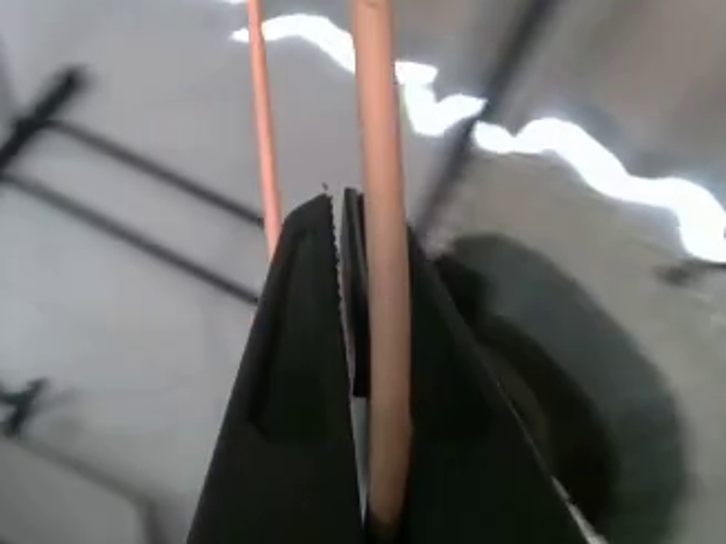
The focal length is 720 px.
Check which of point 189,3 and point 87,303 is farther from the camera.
Looks like point 189,3.
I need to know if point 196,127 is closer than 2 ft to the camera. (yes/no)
No
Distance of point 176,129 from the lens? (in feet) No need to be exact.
The depth is 4 ft.
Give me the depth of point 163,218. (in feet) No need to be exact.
Maybe 4 ft.
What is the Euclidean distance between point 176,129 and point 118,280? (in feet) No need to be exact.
Best guess: 1 ft.
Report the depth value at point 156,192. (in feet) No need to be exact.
Roughly 4 ft.
